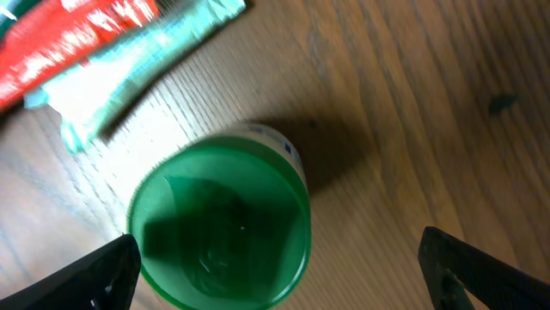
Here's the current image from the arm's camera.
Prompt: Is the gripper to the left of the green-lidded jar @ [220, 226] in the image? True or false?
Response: false

